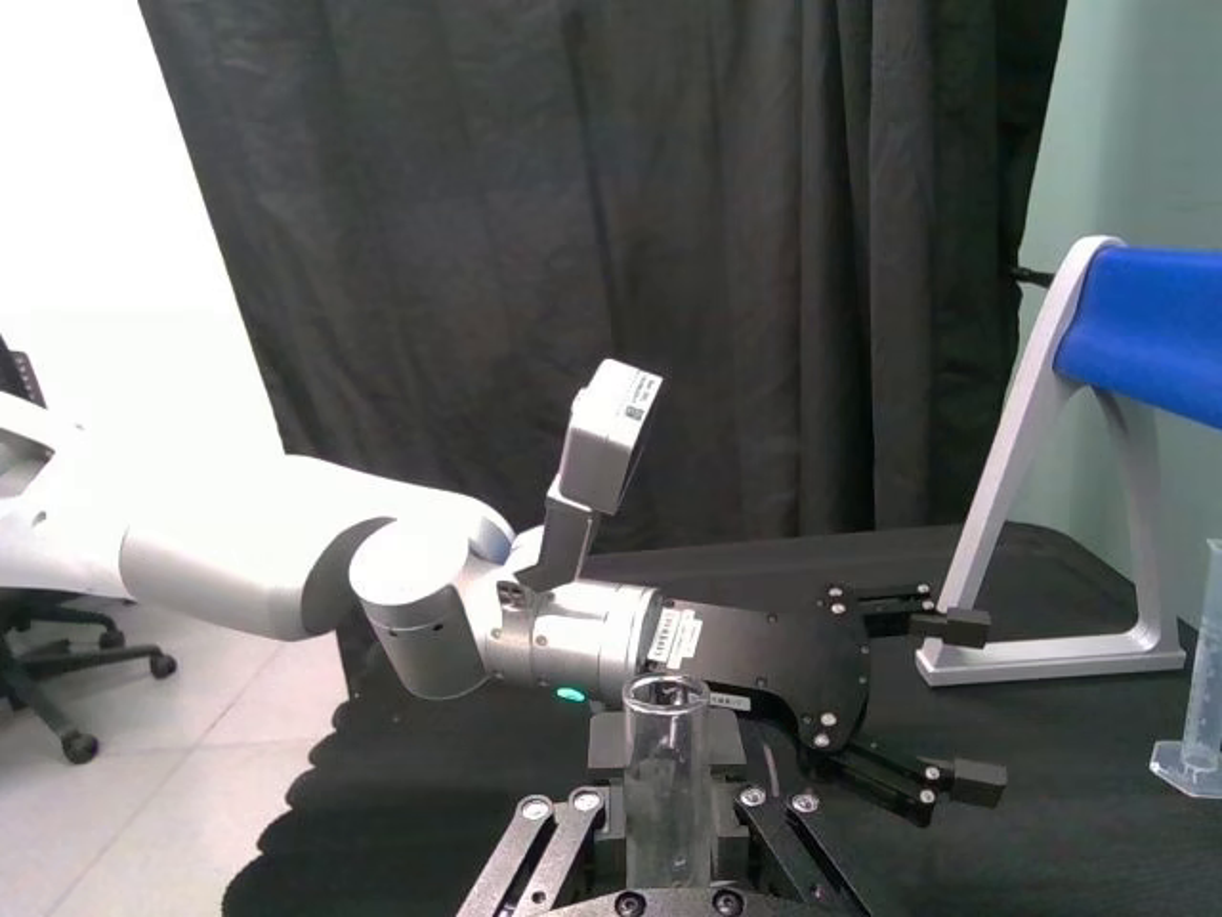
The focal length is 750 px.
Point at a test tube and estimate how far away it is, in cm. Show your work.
Location: (669, 782)
Edge pixels: (624, 781), (708, 780)
Size in pixels = sqrt((708 - 624)^2 + (781 - 780)^2) = 84 px
True size ≈ 1.7 cm
Depth = focal length * true size / size in pixels = 750 * 1.7 / 84 = 15.2 cm
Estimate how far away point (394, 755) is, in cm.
48.4
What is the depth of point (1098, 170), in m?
1.006
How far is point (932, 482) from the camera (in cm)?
82.5
